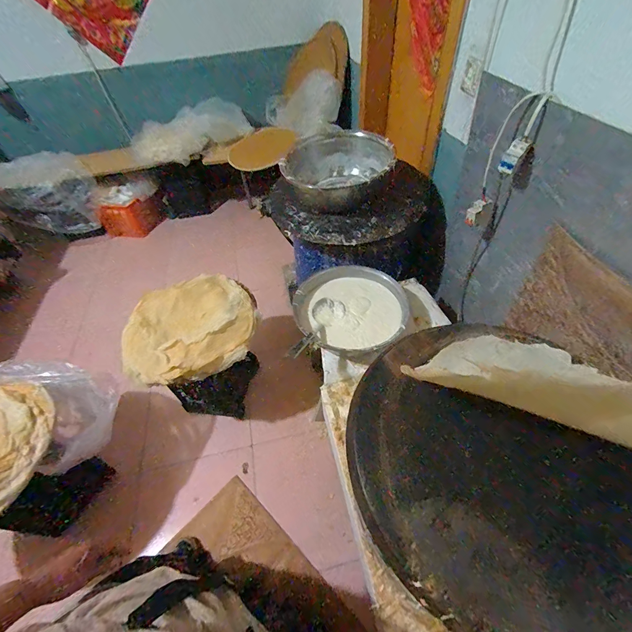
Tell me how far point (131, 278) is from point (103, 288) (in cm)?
15.3

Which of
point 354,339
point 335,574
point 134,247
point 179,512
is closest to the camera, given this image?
point 354,339

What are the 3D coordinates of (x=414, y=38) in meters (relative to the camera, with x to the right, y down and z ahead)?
(0.338, -0.954, 1.095)

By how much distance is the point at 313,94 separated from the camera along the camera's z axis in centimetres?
105.2

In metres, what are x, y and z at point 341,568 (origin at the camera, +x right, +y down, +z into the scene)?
(0.093, 0.909, 1.147)

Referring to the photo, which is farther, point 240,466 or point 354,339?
point 240,466

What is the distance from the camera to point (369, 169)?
1.294 metres

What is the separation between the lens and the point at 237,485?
1373mm

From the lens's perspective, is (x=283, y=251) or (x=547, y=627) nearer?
(x=547, y=627)

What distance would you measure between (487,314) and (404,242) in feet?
1.293

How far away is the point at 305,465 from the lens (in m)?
1.393

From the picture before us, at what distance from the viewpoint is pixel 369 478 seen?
0.556 meters

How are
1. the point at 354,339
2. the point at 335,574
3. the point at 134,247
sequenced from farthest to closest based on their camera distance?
1. the point at 134,247
2. the point at 335,574
3. the point at 354,339

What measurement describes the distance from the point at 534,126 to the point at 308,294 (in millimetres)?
765

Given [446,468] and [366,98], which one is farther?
[366,98]

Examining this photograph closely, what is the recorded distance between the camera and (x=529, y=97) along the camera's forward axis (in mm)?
752

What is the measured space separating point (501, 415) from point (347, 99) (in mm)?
1096

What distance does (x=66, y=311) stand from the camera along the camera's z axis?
1.739m

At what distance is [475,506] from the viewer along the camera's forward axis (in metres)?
0.500

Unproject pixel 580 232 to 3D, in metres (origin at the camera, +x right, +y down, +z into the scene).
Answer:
(0.610, -0.193, 0.736)

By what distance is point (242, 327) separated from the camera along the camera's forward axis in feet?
4.088

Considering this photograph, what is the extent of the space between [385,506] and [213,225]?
57.13 inches

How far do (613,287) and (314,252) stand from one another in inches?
35.41
